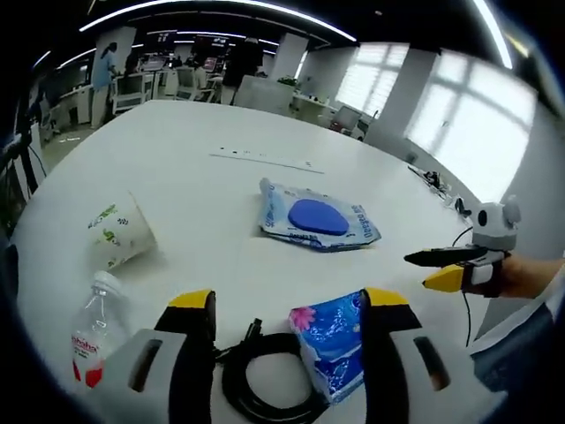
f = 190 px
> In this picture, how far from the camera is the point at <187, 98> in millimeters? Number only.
1949
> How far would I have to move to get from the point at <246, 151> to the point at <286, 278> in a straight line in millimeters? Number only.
337
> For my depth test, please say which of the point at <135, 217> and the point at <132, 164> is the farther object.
point at <132, 164>
